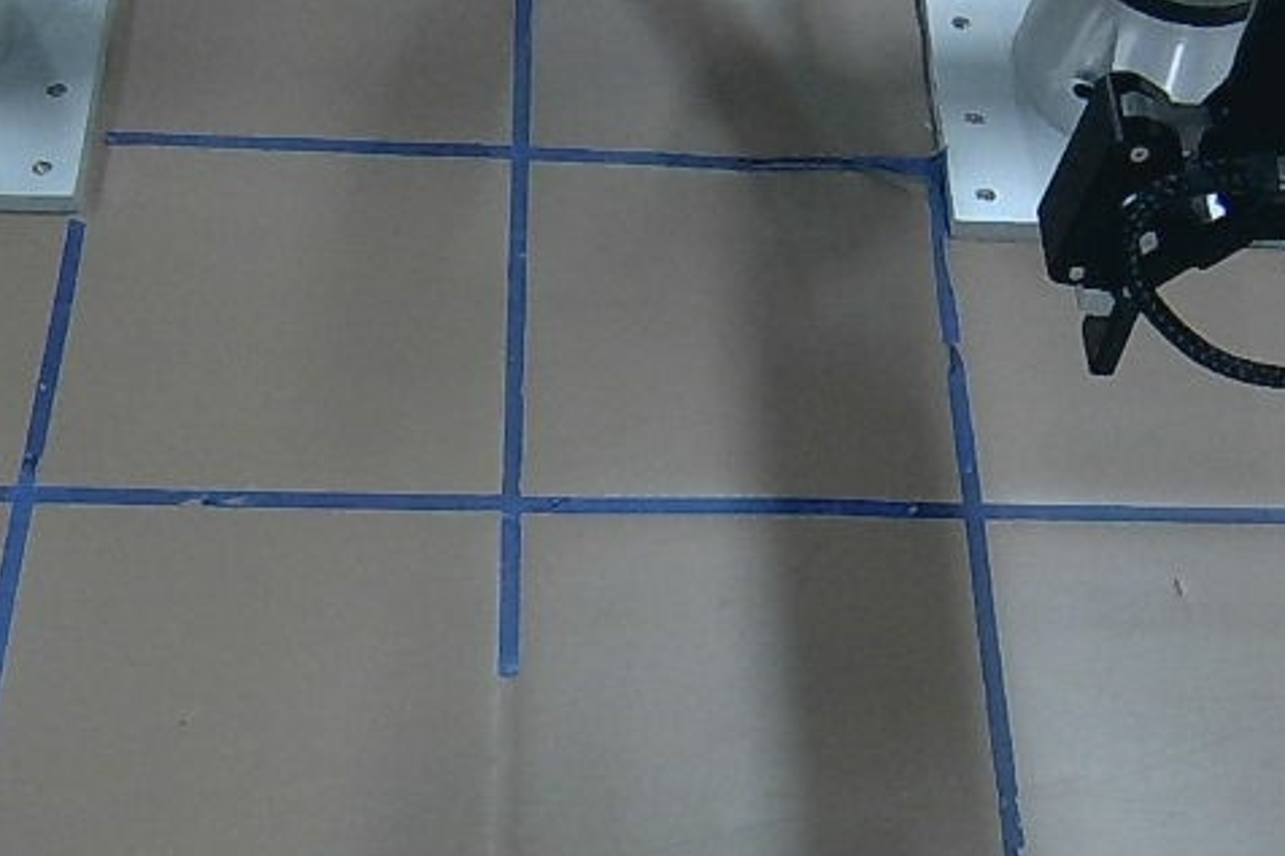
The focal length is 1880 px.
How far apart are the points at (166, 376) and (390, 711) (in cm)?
23.9
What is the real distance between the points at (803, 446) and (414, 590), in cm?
22.0
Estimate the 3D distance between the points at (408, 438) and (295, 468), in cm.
6.1
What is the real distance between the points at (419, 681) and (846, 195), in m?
0.397
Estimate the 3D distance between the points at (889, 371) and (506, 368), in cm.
20.9
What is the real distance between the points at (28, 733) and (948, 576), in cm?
45.8
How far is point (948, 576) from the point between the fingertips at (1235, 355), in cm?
35.0
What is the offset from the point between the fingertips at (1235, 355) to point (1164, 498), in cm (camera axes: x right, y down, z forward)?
8.0, 1.4, 37.8
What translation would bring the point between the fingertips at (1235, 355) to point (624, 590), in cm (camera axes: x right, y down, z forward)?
-20.4, 6.4, 33.6
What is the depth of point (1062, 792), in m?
0.902
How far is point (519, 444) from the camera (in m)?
0.989
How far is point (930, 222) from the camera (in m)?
1.085
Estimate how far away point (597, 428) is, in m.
0.996
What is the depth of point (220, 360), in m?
1.007
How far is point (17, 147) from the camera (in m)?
1.061
